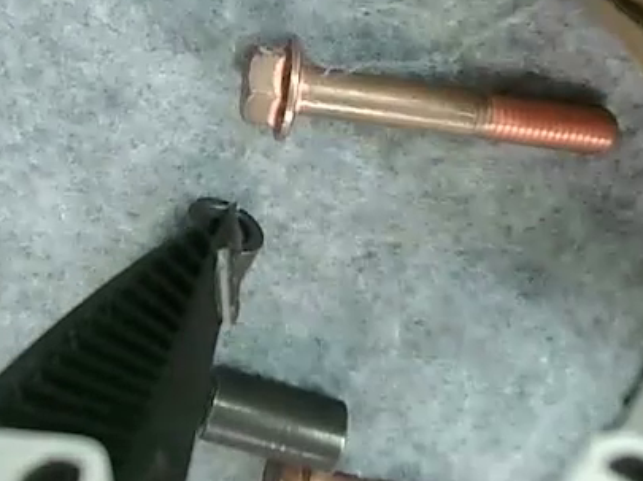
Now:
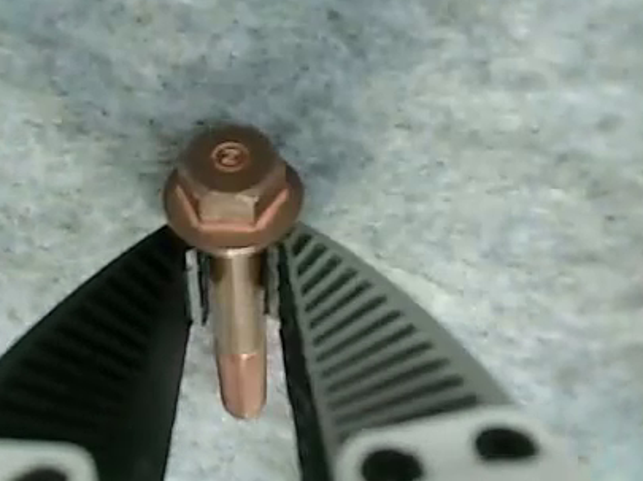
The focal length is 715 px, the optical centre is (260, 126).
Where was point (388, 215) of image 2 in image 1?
out of view
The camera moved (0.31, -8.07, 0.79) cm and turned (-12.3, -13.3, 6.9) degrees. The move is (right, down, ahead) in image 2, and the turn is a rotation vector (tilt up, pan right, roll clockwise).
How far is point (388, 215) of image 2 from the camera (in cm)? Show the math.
In image 1: out of view, so can't triangulate
Estimated depth ≈ 11.4 cm
